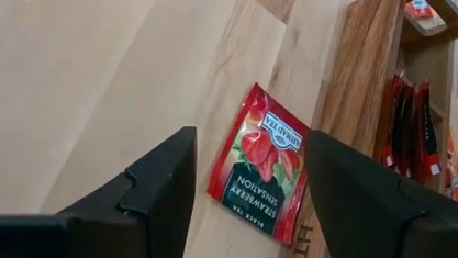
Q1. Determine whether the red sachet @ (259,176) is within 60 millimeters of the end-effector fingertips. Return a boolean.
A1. False

